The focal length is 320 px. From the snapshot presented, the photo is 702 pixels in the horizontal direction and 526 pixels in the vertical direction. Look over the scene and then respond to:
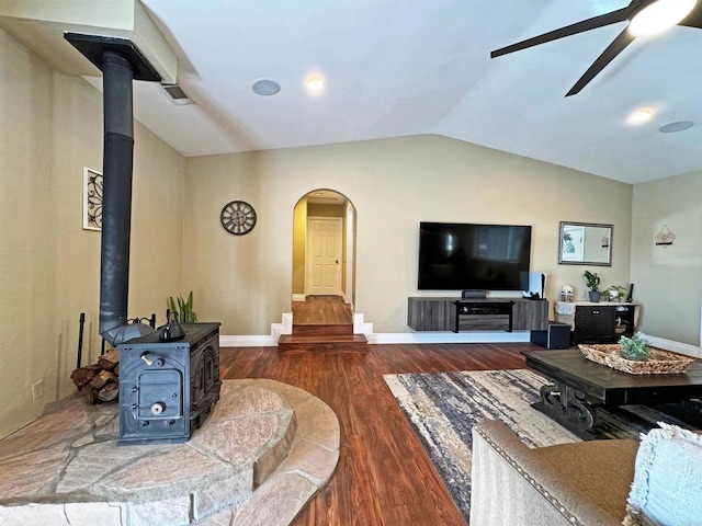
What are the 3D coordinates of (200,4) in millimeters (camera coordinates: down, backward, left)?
(-1615, -2010, 943)

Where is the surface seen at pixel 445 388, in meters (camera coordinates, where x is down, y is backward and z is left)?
(1.26, -3.22, -0.95)

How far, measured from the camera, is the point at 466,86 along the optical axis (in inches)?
137

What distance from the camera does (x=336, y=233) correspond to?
27.0ft

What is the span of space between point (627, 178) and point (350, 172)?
4.59 meters

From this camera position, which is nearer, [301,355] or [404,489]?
[404,489]

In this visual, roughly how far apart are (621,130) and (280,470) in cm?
522

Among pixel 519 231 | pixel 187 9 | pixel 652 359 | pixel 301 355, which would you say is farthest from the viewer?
pixel 519 231

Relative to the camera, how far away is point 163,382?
1890mm

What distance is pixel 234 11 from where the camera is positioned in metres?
2.09

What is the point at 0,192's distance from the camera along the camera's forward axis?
196 cm

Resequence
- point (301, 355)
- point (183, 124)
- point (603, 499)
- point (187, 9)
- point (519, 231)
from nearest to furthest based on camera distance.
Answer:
point (603, 499)
point (187, 9)
point (183, 124)
point (301, 355)
point (519, 231)

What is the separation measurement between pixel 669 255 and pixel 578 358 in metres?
3.81

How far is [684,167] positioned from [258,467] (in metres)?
6.60

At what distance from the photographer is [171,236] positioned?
13.7 ft

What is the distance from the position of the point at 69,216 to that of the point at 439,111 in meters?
3.98

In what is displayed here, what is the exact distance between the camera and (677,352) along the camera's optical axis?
4.75 m

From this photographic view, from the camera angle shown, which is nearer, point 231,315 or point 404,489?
point 404,489

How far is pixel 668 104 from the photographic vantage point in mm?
3422

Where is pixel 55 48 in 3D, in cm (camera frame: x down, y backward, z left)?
(-144, -216, 199)

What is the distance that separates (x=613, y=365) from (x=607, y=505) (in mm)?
1771

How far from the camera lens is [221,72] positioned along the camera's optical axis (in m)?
2.71

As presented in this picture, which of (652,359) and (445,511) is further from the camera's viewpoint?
(652,359)
